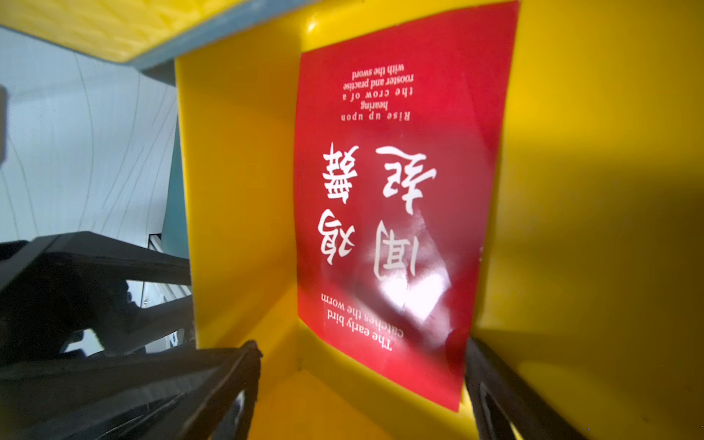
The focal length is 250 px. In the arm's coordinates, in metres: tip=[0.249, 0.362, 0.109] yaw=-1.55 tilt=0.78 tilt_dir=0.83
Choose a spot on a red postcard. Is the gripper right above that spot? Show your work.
Red postcard: pixel (392, 213)
Spot straight below the gripper: (383, 338)
Error right in the image ≈ 0.009 m
Error up in the image ≈ 0.053 m
Image right, in the arm's axes = (cos(yaw), sin(yaw)) = (cos(-1.55), sin(-1.55)) = (0.021, -1.000)
Image up, in the arm's axes = (-sin(yaw), cos(yaw)) = (1.000, 0.021)
Move = error right × image right + error up × image up = 0.009 × (0.021, -1.000) + 0.053 × (1.000, 0.021) = (0.053, -0.008) m
Target = tip + move = (0.249, 0.362) + (0.053, -0.008) = (0.302, 0.354) m
Length of the move = √(0.053² + (-0.008)²) = 0.054 m
Lined up (within 0.02 m)? 0.054 ≥ 0.02, so no
